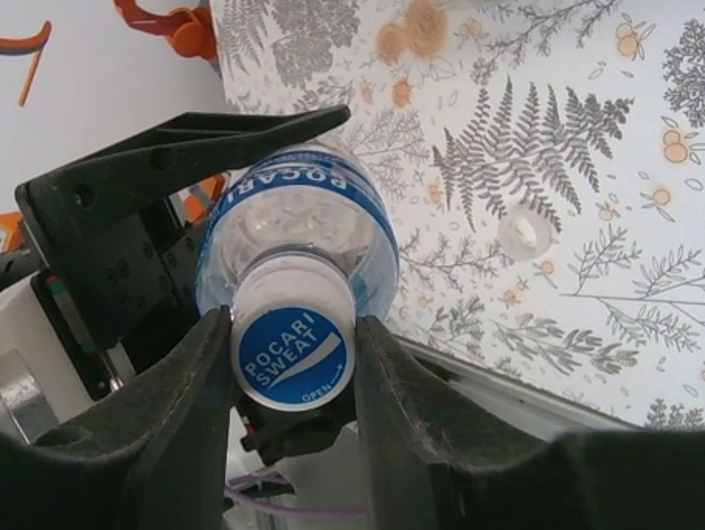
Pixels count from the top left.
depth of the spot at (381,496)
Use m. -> 0.109 metres
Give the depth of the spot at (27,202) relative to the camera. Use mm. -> 180 millimetres
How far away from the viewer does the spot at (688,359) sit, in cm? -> 33.9 centimetres
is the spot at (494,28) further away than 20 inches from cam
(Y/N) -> N
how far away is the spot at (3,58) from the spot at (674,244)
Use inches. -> 26.6 inches
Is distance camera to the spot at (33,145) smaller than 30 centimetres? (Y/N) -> N
